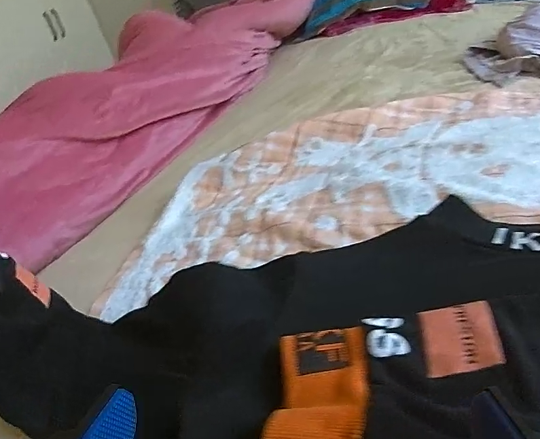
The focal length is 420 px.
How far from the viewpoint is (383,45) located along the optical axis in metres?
1.04

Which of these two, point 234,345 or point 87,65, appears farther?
point 87,65

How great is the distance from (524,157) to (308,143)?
265mm

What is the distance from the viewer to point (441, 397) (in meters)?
0.18

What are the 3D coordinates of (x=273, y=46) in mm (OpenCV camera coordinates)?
(3, -654, 1480)

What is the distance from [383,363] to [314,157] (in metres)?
0.34

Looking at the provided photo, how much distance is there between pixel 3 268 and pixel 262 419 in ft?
0.65

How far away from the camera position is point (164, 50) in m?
1.08

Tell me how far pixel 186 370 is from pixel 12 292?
13.1cm

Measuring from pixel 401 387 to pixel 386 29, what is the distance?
1.35 meters

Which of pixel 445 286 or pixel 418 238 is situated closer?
pixel 445 286

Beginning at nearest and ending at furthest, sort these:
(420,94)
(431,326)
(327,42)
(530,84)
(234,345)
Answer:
(431,326)
(234,345)
(530,84)
(420,94)
(327,42)

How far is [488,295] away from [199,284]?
0.19m

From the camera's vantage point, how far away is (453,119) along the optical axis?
0.47 metres

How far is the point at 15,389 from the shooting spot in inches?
8.58

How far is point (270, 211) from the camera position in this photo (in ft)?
1.40

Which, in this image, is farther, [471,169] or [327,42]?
[327,42]

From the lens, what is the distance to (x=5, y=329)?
0.739 feet

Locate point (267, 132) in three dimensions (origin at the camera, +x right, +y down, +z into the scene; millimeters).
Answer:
(-5, -149, 701)

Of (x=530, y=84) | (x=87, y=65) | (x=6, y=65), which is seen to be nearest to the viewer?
(x=530, y=84)

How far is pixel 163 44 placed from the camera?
1204 millimetres

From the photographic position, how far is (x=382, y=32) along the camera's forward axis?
4.067 ft

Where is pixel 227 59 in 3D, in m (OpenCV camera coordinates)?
(-0.117, -0.429, 1.057)
